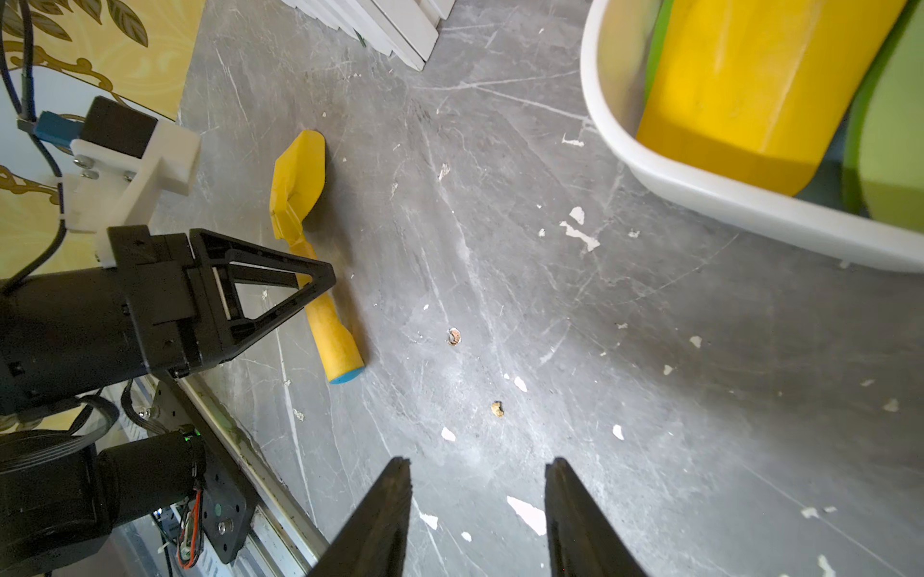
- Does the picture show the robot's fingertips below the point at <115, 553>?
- No.
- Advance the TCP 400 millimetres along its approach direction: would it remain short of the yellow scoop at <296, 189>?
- No.
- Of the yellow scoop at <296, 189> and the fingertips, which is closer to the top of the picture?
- The yellow scoop at <296, 189>.
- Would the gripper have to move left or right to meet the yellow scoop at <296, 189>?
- Left.
